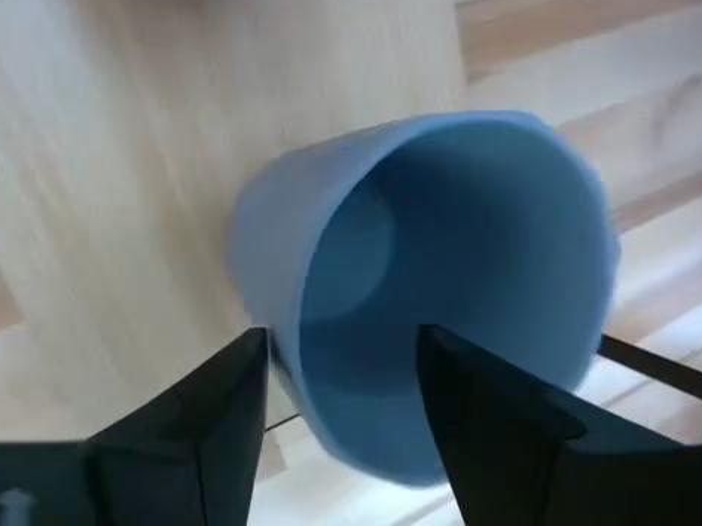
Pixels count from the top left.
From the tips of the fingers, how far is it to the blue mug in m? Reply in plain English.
That's about 0.085 metres.

